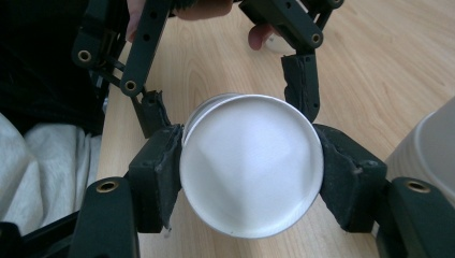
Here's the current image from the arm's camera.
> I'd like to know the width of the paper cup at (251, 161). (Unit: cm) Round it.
5 cm.
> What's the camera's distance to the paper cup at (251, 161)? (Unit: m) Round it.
0.09 m.
